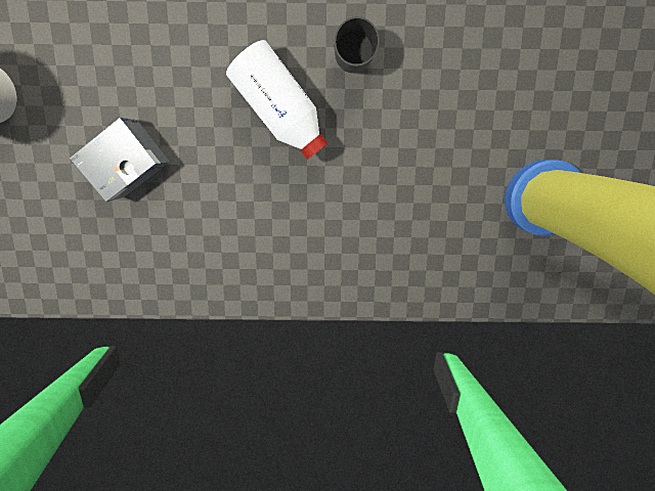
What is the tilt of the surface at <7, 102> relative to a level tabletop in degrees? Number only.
81
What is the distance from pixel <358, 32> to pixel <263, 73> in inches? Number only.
4.7
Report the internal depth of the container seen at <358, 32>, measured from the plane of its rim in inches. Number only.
1.7
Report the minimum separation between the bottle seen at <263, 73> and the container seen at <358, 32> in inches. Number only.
1.9
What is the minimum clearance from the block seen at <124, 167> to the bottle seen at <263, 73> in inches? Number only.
4.7
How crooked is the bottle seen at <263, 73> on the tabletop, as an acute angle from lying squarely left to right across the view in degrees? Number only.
52
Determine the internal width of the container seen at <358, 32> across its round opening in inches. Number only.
1.7
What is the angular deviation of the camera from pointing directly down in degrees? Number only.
14
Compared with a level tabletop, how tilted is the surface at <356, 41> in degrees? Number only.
0
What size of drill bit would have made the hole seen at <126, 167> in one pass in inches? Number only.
0.6
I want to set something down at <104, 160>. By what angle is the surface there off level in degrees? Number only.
0
